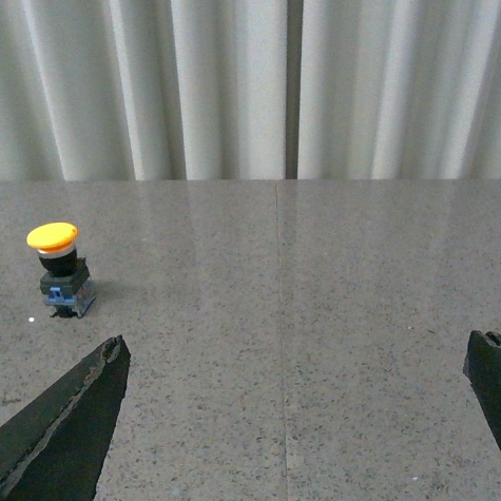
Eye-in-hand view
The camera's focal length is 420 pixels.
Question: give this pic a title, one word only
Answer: Pushbutton

Question: What is the remaining forward travel for the fingers to reach the yellow button at (x=61, y=270)? Reply in plain English.
Answer: Looks like 21.3 cm.

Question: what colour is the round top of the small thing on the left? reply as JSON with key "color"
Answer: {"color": "yellow"}

Question: How should I move, left or right, to get my gripper in line with the yellow button at (x=61, y=270)? Reply in plain English.
Answer: Confirmed: left.

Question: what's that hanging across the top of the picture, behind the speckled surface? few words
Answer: a pale grey curtain

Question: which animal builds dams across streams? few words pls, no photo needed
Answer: the beaver

